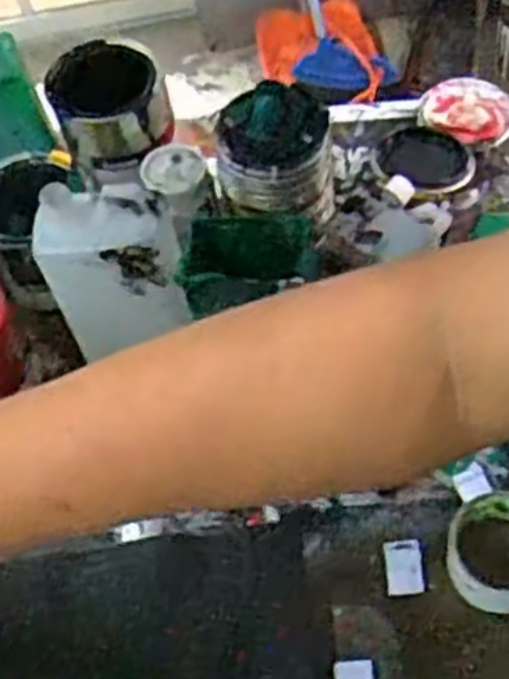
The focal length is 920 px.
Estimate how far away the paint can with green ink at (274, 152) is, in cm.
84.2
